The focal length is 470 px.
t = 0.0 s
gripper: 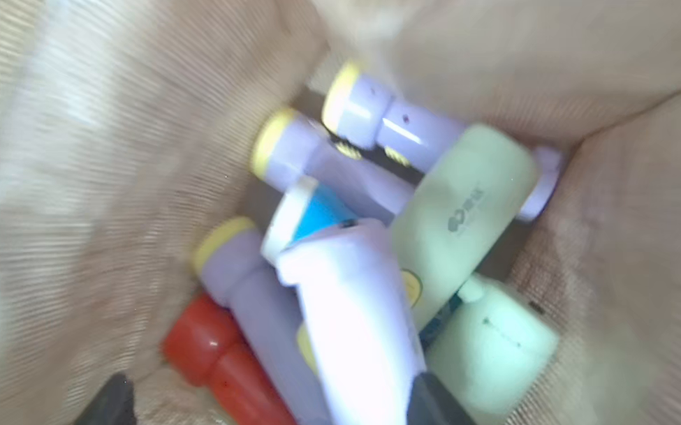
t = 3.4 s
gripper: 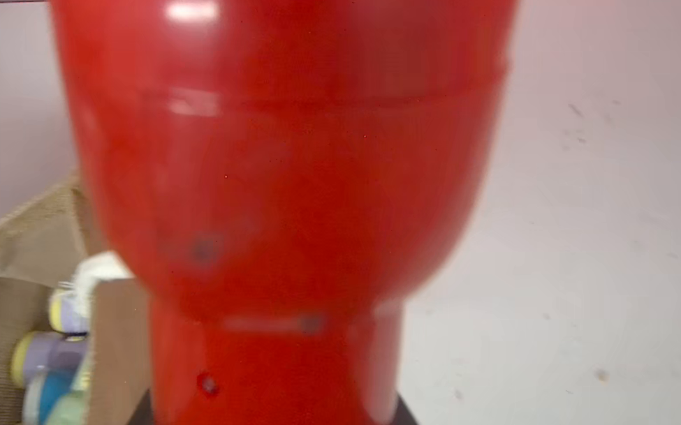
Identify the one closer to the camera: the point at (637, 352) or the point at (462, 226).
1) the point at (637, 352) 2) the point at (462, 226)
2
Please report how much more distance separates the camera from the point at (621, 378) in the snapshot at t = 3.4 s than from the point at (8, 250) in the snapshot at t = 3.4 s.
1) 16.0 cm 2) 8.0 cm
1
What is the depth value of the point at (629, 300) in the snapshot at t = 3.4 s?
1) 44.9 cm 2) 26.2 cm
1
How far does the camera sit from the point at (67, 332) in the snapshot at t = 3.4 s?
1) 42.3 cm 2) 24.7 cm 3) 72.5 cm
1
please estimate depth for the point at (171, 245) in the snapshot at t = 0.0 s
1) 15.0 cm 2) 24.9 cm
2
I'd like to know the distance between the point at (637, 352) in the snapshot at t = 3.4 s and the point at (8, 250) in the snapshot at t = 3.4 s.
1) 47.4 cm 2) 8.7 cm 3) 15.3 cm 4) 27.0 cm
1
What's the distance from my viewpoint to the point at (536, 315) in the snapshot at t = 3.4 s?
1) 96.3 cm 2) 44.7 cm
2
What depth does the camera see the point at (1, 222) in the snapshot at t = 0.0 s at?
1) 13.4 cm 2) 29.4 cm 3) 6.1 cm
1
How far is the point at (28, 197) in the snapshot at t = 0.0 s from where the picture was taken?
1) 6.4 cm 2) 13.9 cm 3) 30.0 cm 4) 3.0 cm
2
